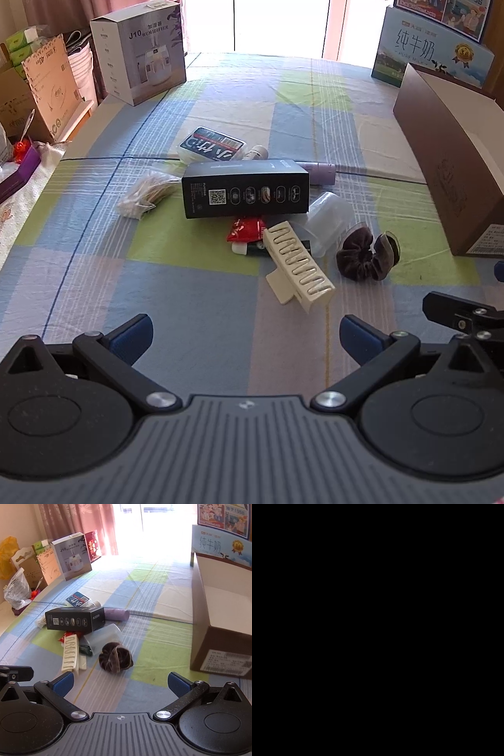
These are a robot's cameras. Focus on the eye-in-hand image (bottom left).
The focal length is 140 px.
**Question:** Report the depth value at the blue-labelled packet at x=76, y=599. A rough figure will do.
**Answer:** Approximately 405 mm.

**Question:** Would you say the humidifier box at x=72, y=556 or the black box at x=75, y=619 is farther from the camera?
**Answer:** The humidifier box.

**Question:** Quick one: depth of the point at x=65, y=559? A rough figure will do.
**Answer:** Approximately 511 mm.

**Question:** Estimate how far from the lens the dark velvet scrunchie at x=115, y=658 is. A rough figure will do.
**Answer:** Approximately 231 mm.

**Question:** Which one's nearer, the point at x=120, y=520 or the purple tube at x=118, y=614?
**Answer:** The purple tube at x=118, y=614.

**Question:** Quick one: depth of the cream comb-like holder at x=70, y=657? A rough figure will do.
**Answer:** Approximately 245 mm.

**Question:** How far is the point at x=103, y=681 from where the picture was taken? A rough figure will do.
**Answer:** Approximately 251 mm.

